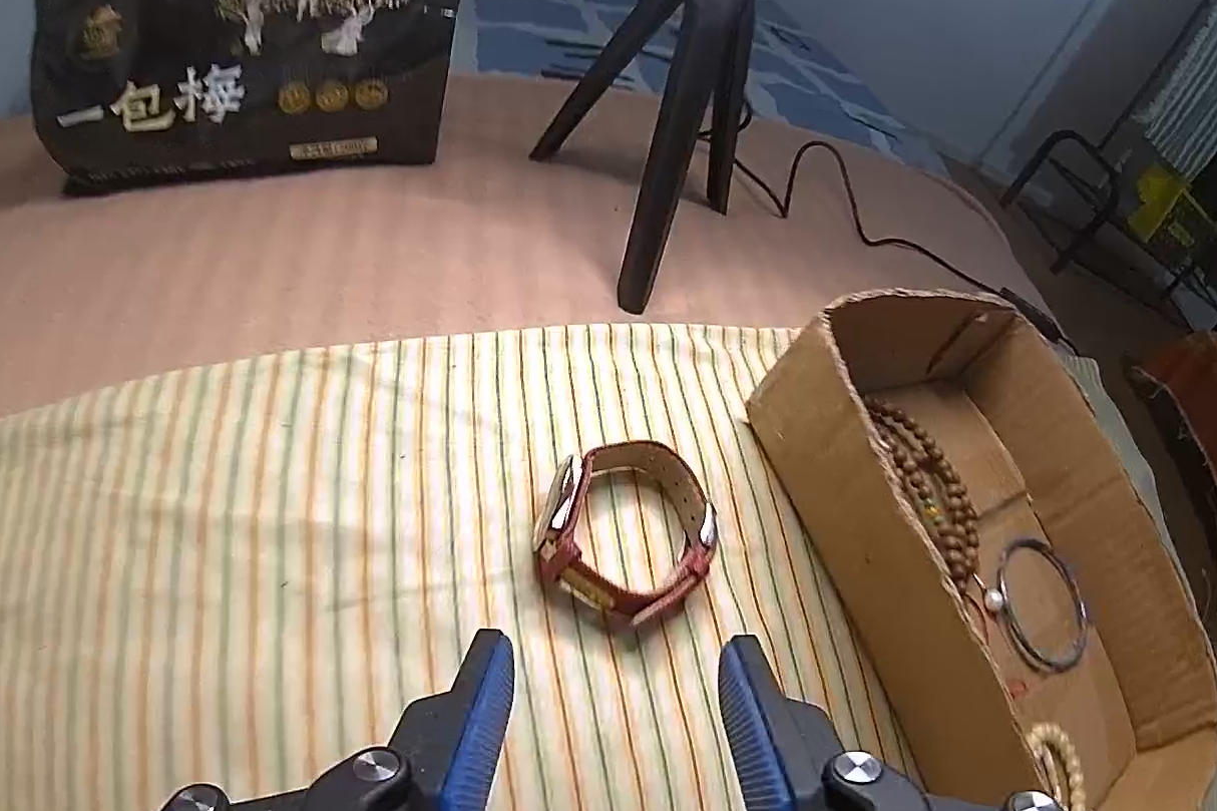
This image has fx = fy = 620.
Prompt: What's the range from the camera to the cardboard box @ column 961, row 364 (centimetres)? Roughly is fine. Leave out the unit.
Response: 29

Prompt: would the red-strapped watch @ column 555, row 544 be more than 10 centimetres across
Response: no

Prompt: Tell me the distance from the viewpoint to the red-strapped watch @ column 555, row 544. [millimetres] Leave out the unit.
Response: 177

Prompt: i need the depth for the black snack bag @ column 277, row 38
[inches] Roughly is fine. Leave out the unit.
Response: 8

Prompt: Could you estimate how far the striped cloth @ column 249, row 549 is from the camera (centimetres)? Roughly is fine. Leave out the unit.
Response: 17

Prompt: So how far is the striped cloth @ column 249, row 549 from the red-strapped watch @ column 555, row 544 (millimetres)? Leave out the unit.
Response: 95

